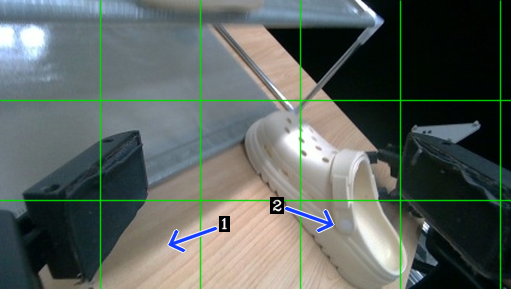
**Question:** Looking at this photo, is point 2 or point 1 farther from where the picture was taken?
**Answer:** Point 2.

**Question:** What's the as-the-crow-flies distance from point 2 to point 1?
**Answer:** Approx. 18.0 cm.

